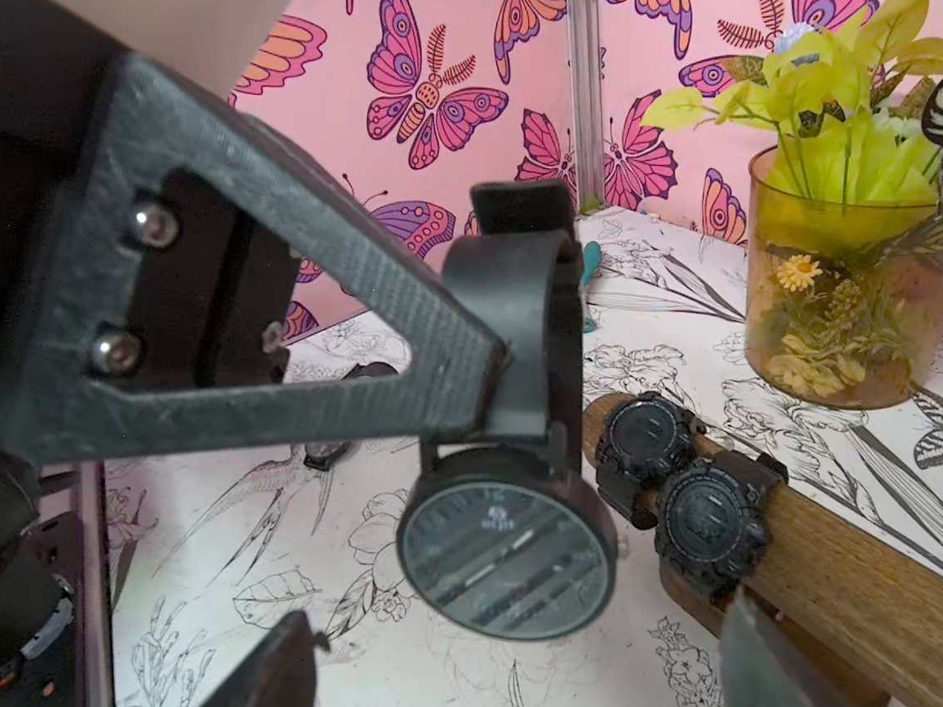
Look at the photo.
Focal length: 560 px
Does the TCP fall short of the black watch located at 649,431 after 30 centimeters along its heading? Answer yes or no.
No.

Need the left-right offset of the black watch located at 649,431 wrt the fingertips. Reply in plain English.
Roughly 7.3 centimeters right for the black watch located at 649,431.

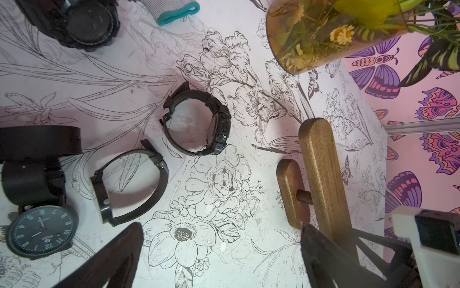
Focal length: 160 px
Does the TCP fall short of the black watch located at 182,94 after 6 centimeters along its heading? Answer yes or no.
Yes.

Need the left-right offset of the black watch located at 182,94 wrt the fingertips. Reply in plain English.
Roughly 4.6 centimeters left for the black watch located at 182,94.

